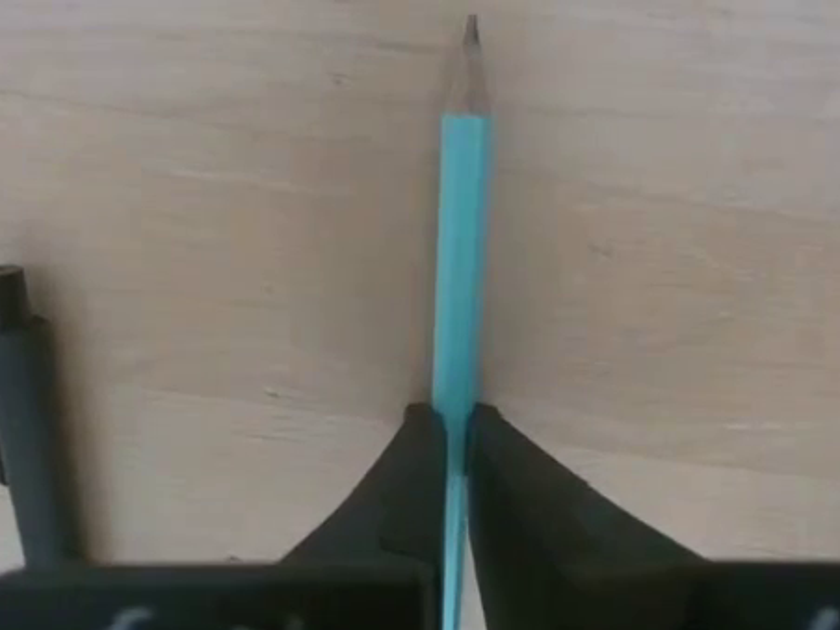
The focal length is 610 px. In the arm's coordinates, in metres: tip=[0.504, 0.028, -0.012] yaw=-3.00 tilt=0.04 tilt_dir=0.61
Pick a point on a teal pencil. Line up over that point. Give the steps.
Teal pencil: at (465, 170)
Spot straight below the gripper: (465, 436)
Gap right in the image ≈ -0.002 m
Gap up in the image ≈ 0.047 m
Image right, in the arm's axes = (cos(yaw), sin(yaw)) = (cos(-3.00), sin(-3.00)) = (-0.990, -0.141)
Image up, in the arm's axes = (-sin(yaw), cos(yaw)) = (0.141, -0.990)
Move = gap right * image right + gap up * image up = -0.002 * (-0.990, -0.141) + 0.047 * (0.141, -0.990) = (0.009, -0.046) m
Target = tip + move = (0.504, 0.028) + (0.009, -0.046) = (0.513, -0.018) m
Length of the move = sqrt(0.009^2 + (-0.046)^2) = 0.047 m
Lined up before moving (within 0.02 m)? 0.047 >= 0.02, so no
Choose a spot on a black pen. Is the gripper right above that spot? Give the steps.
Black pen: at (10, 346)
Spot straight below the gripper: (465, 436)
Gap right in the image ≈ -0.074 m
Gap up in the image ≈ 0.021 m
Image right, in the arm's axes = (cos(yaw), sin(yaw)) = (cos(-3.00), sin(-3.00)) = (-0.990, -0.141)
Image up, in the arm's axes = (-sin(yaw), cos(yaw)) = (0.141, -0.990)
Move = gap right * image right + gap up * image up = -0.074 * (-0.990, -0.141) + 0.021 * (0.141, -0.990) = (0.076, -0.010) m
Target = tip + move = (0.504, 0.028) + (0.076, -0.010) = (0.580, 0.018) m
Length of the move = sqrt(0.076^2 + (-0.010)^2) = 0.077 m
Lined up (within 0.02 m)? 0.077 >= 0.02, so no
